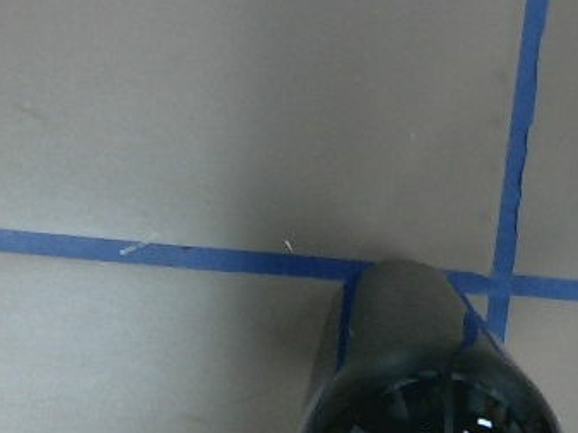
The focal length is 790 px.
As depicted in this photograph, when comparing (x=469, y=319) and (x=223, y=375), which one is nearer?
(x=469, y=319)

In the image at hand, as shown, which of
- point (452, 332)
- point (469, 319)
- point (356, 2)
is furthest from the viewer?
point (356, 2)

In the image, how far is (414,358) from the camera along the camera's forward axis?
0.196 m

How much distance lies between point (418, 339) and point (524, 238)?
0.521 feet

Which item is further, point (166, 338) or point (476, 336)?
point (166, 338)

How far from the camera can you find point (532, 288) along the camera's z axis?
0.352m

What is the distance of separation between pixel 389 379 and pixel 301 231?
0.167 m

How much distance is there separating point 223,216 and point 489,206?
11.9 cm

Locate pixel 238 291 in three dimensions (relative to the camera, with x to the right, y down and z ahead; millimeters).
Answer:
(-22, 34, 358)

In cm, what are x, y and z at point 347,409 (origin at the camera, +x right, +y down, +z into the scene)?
(1.4, 4.8, 19.3)

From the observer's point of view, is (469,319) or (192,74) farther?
(192,74)

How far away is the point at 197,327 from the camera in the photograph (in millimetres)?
361

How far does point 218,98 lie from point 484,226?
0.130 metres

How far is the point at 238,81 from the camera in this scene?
350 mm

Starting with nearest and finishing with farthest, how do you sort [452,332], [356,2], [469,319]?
1. [452,332]
2. [469,319]
3. [356,2]

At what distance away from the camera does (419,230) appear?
35.2cm

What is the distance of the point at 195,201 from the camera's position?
355 mm

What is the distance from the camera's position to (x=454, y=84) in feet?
1.132

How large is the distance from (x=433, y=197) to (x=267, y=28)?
102 millimetres

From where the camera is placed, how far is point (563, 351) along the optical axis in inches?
13.93

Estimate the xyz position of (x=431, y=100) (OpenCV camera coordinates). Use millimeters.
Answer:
(63, -51, 346)

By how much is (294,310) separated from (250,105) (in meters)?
0.093

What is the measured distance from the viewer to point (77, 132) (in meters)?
0.355
